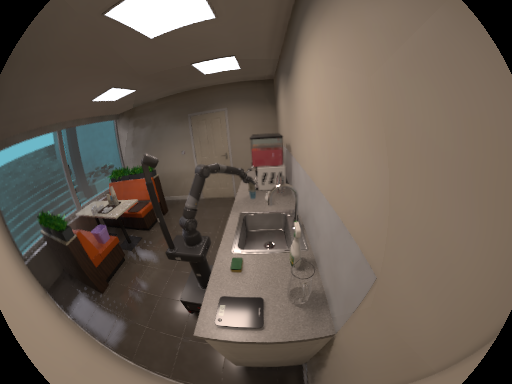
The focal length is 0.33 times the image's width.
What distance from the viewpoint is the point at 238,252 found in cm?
104.8

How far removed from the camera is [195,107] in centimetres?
320.5

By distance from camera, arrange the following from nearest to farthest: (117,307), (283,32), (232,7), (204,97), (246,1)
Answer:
(246,1) < (232,7) < (283,32) < (117,307) < (204,97)

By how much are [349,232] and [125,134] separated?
5.093 m

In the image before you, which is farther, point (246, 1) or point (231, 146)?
point (231, 146)

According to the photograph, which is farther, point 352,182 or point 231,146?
point 231,146

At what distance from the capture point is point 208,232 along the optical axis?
2773 mm

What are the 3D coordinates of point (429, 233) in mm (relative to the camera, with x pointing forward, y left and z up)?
(174, -296, -71)

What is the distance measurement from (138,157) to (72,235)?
3.084 m

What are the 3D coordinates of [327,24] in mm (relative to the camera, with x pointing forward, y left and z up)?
(380, -275, 644)

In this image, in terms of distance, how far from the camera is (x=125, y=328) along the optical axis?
1.025 meters

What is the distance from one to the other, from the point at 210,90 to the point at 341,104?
11.153ft

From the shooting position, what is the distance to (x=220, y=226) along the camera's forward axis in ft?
9.604

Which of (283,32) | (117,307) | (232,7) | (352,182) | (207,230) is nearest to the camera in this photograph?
(352,182)

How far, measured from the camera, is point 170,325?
3.972 ft

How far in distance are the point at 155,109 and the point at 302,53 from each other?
376.0 cm

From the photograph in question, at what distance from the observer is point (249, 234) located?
1.496 m

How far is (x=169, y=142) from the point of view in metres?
3.528

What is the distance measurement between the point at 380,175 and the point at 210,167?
114.2 cm

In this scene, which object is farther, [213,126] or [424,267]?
[213,126]

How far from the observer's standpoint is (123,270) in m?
1.832

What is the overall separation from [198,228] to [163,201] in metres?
1.201

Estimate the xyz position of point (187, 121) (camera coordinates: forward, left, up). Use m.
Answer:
(3.332, 1.519, 1.563)
